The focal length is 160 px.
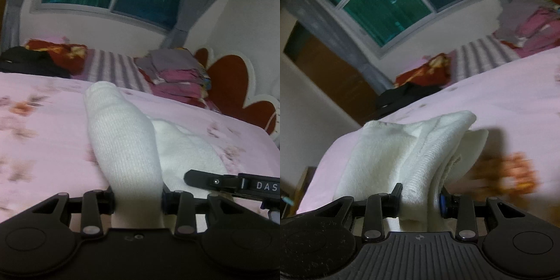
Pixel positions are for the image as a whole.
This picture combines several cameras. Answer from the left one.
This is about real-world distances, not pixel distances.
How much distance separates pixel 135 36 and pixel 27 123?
5.538 feet

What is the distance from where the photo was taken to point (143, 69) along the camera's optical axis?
141.4 centimetres

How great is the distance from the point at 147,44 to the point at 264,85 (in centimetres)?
130.7

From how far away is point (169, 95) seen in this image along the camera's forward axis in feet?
4.01

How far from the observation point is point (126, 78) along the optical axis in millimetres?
1180

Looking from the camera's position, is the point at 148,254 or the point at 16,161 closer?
the point at 148,254

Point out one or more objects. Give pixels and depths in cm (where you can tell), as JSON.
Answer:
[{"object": "white knit garment", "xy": [121, 138]}, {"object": "pink floral bedspread", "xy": [35, 129], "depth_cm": 25.7}]

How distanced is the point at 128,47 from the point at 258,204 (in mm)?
1812

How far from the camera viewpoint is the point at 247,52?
1079mm

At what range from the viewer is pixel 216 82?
1384 mm

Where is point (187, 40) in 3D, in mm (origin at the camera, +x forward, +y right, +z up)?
(1597, 564, 1202)

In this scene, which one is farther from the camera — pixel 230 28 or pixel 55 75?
pixel 230 28

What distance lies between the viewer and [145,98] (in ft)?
1.58

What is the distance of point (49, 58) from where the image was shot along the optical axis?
0.81 meters

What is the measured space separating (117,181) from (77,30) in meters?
1.79

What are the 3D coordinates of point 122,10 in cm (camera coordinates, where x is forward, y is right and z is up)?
(129.4, -18.2, 139.6)

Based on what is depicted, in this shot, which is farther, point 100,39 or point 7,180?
point 100,39

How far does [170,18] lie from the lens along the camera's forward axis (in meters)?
1.43
